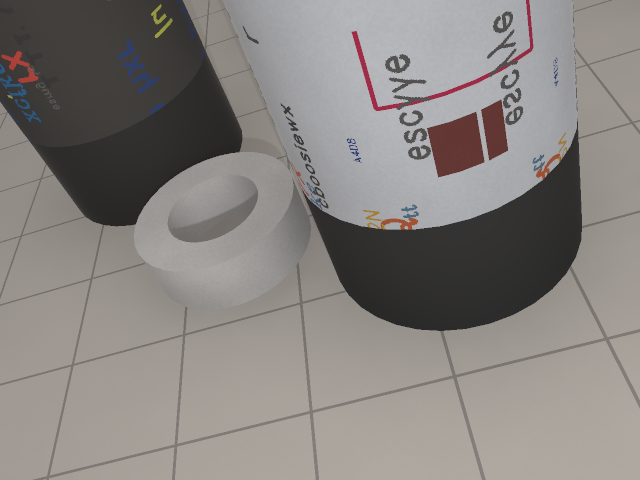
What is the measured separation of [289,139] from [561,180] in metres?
0.07

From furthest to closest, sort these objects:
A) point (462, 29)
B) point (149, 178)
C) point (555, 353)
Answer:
point (149, 178) → point (555, 353) → point (462, 29)

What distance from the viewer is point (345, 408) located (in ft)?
0.58

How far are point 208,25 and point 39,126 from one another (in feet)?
0.54

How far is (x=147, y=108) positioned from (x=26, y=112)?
4.1 cm

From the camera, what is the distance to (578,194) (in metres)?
0.18

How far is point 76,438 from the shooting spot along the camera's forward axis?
197 millimetres

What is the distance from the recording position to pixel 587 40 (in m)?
0.26

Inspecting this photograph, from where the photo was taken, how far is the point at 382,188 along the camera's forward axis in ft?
0.50

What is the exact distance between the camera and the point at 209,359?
0.668 ft

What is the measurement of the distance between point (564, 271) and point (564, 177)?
0.03 metres

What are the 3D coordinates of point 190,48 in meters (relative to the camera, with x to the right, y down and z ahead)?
(-0.047, -0.069, 0.245)

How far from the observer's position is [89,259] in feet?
0.84

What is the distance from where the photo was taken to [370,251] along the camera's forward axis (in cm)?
17.1

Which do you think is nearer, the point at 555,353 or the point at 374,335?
the point at 555,353

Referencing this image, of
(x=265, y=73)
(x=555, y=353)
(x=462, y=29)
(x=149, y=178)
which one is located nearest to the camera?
(x=462, y=29)

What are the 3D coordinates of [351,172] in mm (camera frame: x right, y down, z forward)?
(7, -15, 152)

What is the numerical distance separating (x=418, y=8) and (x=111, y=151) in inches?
5.88

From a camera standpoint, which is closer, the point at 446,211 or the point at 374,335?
the point at 446,211

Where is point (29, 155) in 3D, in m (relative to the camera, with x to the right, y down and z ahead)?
(-0.141, -0.041, 0.329)

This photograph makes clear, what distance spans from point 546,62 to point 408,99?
0.104 ft

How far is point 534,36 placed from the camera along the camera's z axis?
0.440ft

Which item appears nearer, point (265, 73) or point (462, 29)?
point (462, 29)
